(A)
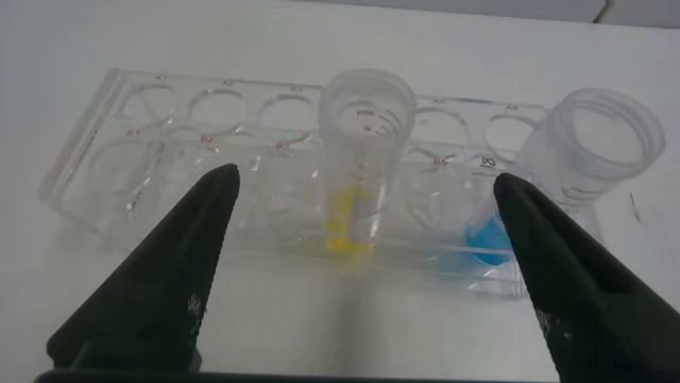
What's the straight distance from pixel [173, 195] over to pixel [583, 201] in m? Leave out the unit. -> 0.217
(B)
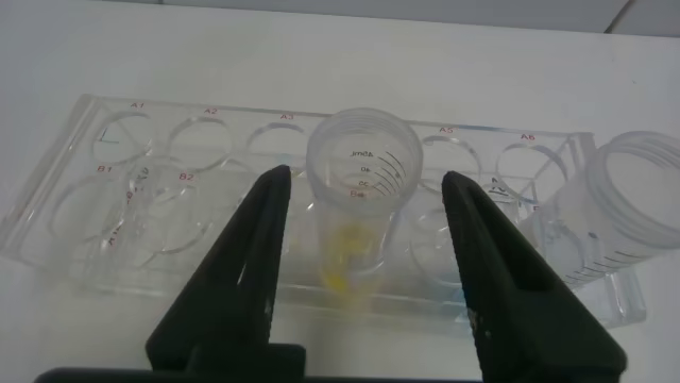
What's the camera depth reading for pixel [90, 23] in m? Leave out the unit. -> 0.301
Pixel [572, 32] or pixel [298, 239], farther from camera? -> pixel [572, 32]
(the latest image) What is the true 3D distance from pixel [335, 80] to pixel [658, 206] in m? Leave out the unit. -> 0.225
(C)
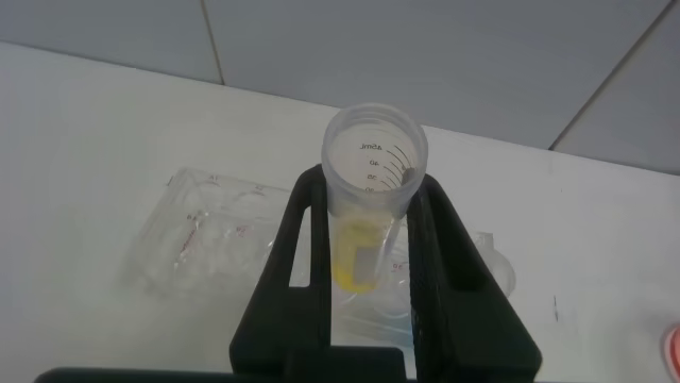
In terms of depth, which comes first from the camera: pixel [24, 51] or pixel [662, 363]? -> pixel [662, 363]
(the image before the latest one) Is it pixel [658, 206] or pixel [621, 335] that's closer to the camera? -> pixel [658, 206]
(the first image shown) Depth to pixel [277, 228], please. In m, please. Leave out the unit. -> 0.214
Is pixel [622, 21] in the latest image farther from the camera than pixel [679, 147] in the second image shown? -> yes
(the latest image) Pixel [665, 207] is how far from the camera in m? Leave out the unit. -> 0.358
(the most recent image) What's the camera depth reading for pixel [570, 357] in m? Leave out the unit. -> 0.267
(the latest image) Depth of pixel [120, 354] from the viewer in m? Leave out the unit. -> 0.251
